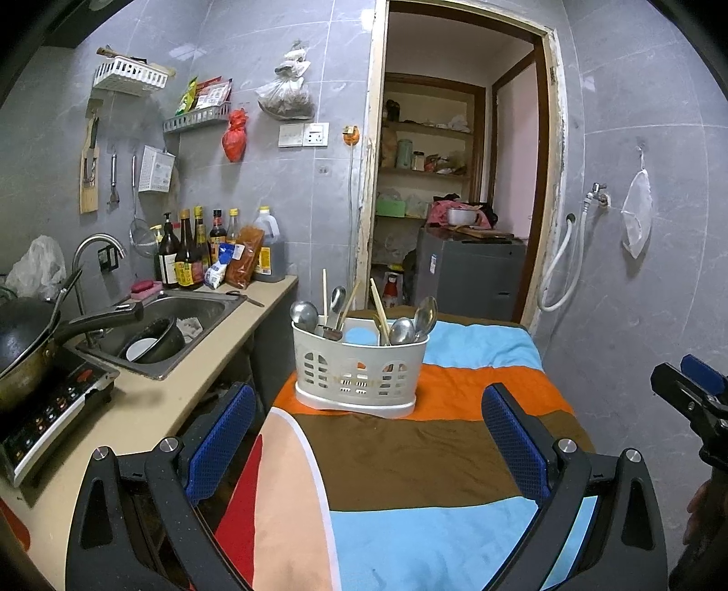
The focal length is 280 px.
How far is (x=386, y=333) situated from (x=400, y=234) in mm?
1818

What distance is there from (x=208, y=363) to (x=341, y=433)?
29.6cm

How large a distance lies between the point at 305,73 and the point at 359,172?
439 mm

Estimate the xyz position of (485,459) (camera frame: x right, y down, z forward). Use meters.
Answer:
(0.159, 0.203, 0.307)

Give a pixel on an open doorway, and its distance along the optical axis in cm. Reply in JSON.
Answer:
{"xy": [460, 182], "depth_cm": 200.4}

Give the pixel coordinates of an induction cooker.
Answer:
[50, 414]

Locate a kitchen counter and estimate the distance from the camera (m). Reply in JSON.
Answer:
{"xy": [150, 409], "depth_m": 0.324}

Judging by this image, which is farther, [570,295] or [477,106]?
[477,106]

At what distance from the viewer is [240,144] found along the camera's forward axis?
0.75 meters

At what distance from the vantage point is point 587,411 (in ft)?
2.29

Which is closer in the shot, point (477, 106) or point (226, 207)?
point (226, 207)

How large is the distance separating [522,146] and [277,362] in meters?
1.77

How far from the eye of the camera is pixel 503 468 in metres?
0.29

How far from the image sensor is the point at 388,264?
2180 mm

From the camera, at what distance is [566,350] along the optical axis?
0.90m

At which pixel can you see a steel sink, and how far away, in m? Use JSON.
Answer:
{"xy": [182, 318], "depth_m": 0.776}

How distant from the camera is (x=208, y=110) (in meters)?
0.65

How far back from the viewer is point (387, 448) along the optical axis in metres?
0.34

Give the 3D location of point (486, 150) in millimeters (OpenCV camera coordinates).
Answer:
(929, -1206, 1770)

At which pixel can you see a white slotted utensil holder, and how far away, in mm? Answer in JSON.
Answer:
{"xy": [357, 371], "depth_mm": 361}

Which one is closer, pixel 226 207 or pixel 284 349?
pixel 226 207

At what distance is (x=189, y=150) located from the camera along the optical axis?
80.5 cm

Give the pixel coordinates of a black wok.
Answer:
(27,337)
